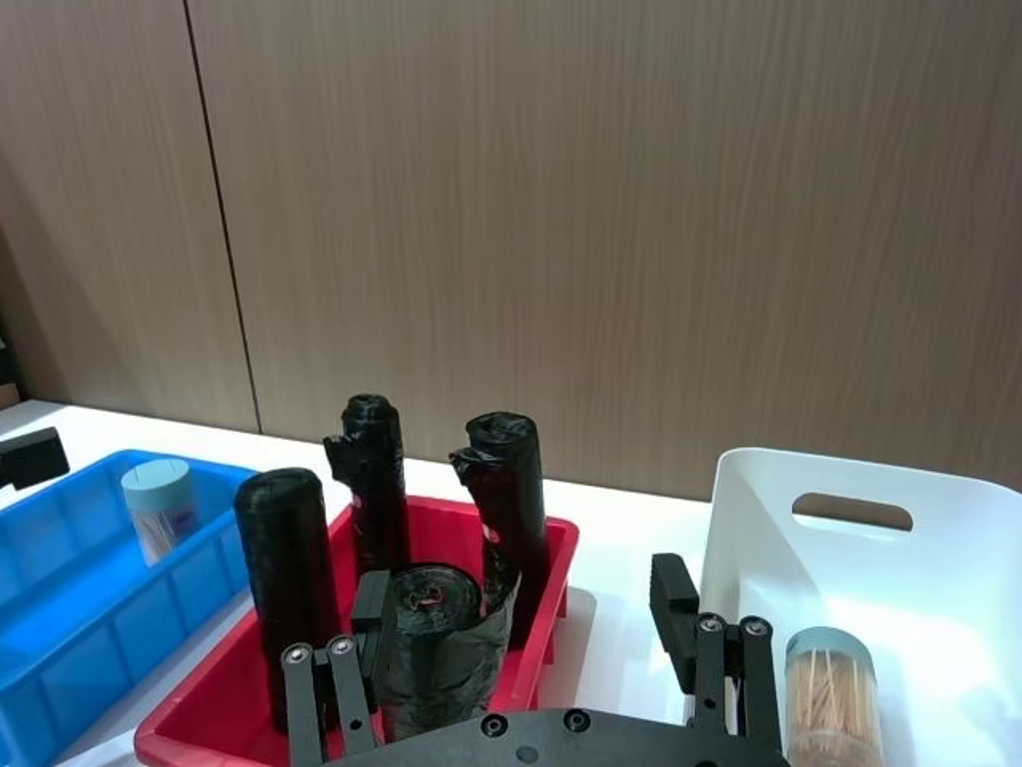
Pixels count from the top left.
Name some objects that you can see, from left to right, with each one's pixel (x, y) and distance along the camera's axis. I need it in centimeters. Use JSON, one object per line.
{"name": "blue plastic basket", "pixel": [83, 615], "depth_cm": 47.2}
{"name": "toothpick container", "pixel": [158, 494], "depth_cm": 48.5}
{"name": "red plastic basket", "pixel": [219, 716], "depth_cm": 33.7}
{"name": "black garbage bag roll", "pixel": [280, 515], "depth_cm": 31.9}
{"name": "black garbage bag roll", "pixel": [366, 456], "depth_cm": 42.8}
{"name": "black garbage bag roll", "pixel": [446, 655], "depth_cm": 23.5}
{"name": "black garbage bag roll", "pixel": [500, 468], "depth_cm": 38.5}
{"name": "toothpick container", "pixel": [832, 707], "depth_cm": 34.5}
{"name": "white plastic bin", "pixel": [936, 606], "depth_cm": 44.7}

